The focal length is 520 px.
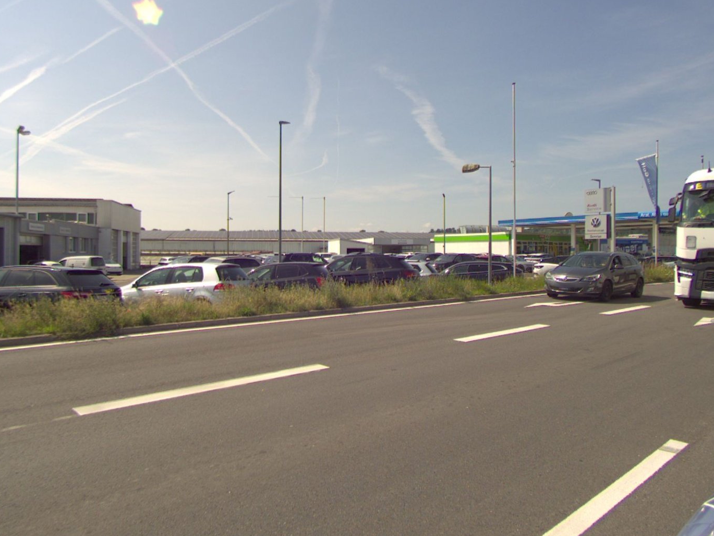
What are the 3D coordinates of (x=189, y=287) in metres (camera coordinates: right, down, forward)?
(-3.94, 0.46, 11.84)

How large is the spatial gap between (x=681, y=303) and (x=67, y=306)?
1622 centimetres

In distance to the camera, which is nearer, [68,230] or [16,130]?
[16,130]

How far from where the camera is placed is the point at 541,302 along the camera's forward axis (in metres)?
15.0

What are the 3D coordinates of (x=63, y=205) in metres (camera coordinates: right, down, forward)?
(-30.26, -6.17, 50.46)

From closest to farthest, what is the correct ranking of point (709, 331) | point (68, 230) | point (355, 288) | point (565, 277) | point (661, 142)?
point (709, 331) < point (355, 288) < point (565, 277) < point (661, 142) < point (68, 230)

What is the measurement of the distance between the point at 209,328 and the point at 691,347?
7.71 metres

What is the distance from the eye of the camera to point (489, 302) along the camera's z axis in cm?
1460

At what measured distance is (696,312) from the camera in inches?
536

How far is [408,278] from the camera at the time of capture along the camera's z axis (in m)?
14.9

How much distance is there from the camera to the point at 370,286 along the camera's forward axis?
13.3 m

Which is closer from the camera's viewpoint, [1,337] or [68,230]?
[1,337]

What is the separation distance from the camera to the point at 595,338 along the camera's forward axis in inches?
361

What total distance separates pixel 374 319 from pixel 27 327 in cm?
626

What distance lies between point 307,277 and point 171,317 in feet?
17.5

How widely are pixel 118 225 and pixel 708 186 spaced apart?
2105 inches

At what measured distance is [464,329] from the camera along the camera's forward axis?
9.91 m

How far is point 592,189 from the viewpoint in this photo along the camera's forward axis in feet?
93.3

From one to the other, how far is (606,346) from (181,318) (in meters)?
7.02

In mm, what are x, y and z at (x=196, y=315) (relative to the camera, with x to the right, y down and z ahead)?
(-2982, 850, 9399)

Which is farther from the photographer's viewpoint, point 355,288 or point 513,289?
point 513,289

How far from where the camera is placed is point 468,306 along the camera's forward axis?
44.9ft

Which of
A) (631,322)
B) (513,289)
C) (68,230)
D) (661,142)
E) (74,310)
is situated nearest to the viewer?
(74,310)
